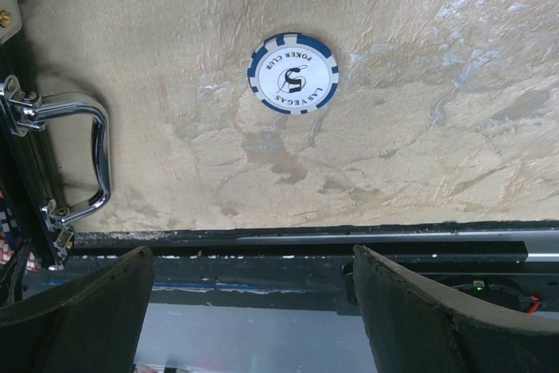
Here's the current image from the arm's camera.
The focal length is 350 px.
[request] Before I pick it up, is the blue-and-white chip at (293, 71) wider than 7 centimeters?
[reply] No
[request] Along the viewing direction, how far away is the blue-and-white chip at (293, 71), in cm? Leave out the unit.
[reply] 15.2
